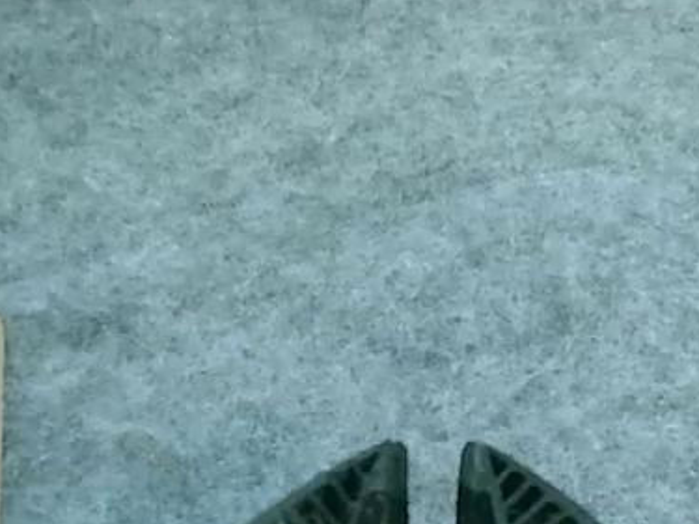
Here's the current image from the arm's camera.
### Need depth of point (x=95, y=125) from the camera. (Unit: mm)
It's about 214 mm away.

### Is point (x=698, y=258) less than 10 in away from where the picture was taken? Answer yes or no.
yes

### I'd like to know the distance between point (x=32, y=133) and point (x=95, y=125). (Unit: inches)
0.6 in

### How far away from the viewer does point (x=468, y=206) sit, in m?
Estimated at 0.194 m.

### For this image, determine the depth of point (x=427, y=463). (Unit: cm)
About 16.6 cm.

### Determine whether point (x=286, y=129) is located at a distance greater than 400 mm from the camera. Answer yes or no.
no

